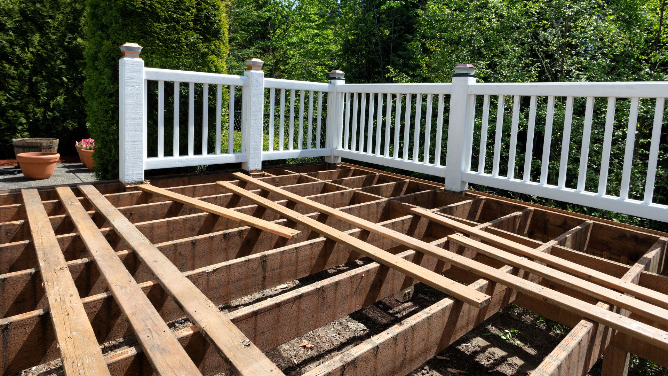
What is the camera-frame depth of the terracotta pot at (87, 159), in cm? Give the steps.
Opposite edges: (89, 149), (90, 170)
Actual size parallel to the image plane ≈ 35.6 cm
Size in the image = √((90 − 89)² + (170 − 149)²) = 21 px
Focal length ≈ 430 px
Distance from the camera = focal length × actual size ÷ size in the image = 430 × 35.6 ÷ 21 = 729.0 cm
